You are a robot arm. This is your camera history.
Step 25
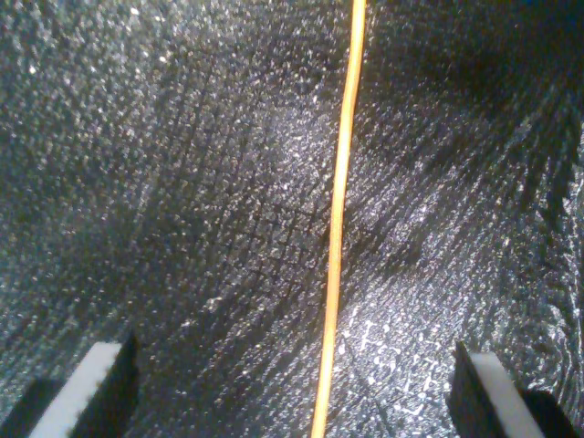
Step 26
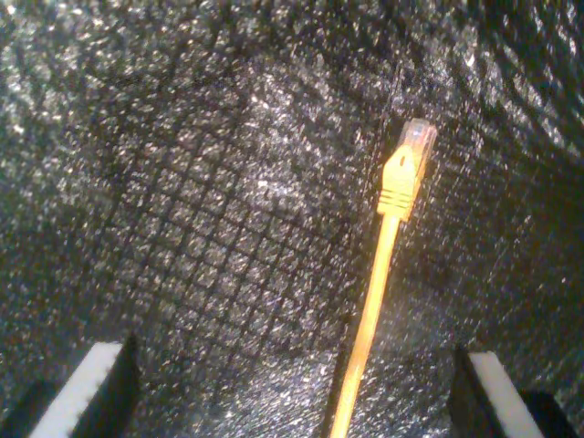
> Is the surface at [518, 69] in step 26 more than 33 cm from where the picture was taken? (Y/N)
N
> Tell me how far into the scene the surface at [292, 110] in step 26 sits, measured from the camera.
20.9 cm
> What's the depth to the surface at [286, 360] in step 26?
22.0 cm
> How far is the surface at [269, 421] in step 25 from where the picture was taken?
29.0 cm
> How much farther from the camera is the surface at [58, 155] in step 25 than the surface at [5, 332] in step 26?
7.1 cm
